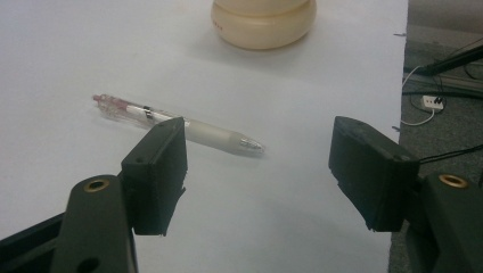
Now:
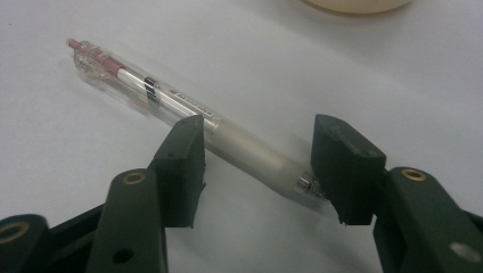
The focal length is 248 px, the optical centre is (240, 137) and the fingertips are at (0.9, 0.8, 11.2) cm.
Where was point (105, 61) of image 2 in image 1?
[117, 103]
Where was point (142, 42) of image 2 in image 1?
[139, 89]
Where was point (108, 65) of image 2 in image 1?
[120, 104]
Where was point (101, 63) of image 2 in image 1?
[115, 104]
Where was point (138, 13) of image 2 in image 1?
[134, 73]
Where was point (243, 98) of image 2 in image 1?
[206, 108]
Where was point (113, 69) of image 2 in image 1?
[123, 106]
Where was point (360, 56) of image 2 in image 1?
[279, 72]
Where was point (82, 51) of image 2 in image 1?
[103, 100]
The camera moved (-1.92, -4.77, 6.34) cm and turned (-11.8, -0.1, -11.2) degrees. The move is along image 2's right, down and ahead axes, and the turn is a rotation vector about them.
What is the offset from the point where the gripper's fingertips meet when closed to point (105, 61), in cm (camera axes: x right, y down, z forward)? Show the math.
Same point in image 1: (117, 103)
Lens distortion: small
Corrected for the turn = (117, 103) rotated by (11.8, 0.1, 11.2) degrees = (125, 24)
Disparity in y = 24 − 61 = -37 px
Pixels from centre = 24 − 137 = -113 px
Depth = (focal length × move down − pixels from centre × move ahead) ÷ disparity = (248 × (-4.77) − (-113) × 6.34) ÷ (-37) = (-1182.96 − (-716.42)) ÷ (-37) = -466.54 ÷ (-37) = 12.6 cm
Right of the camera = (x − centre x) × depth ÷ focal length = (105 − 240) × 12.6 ÷ 248 = -6.9 cm
Down from the camera = (y − centre y) × depth ÷ focal length = (61 − 137) × 12.6 ÷ 248 = -3.9 cm
Offset = (right, down, depth) − fingertips = (-6.9, -3.9, 12.6) − (0.9, 0.8, 11.2) = (-7.8, -4.7, 1.4) cm
Would closing now pinch that exact spot? no
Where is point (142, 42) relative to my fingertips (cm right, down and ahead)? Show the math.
Same point in image 1: (139, 89)
Lens distortion: small
Corrected for the turn = (139, 89) rotated by (11.8, 0.1, 11.2) degrees = (149, 13)
Disparity in y = 13 − 42 = -29 px
Pixels from centre = 13 − 137 = -124 px
Depth = (focal length × move down − pixels from centre × move ahead) ÷ disparity = (248 × (-4.77) − (-124) × 6.34) ÷ (-29) = (-1182.96 − (-786.16)) ÷ (-29) = -396.8 ÷ (-29) = 13.7 cm
Right of the camera = (x − centre x) × depth ÷ focal length = (142 − 240) × 13.7 ÷ 248 = -5.4 cm
Down from the camera = (y − centre y) × depth ÷ focal length = (42 − 137) × 13.7 ÷ 248 = -5.2 cm
Offset = (right, down, depth) − fingertips = (-5.4, -5.2, 13.7) − (0.9, 0.8, 11.2) = (-6.3, -6.0, 2.5) cm
Would closing now pinch that exact spot? no
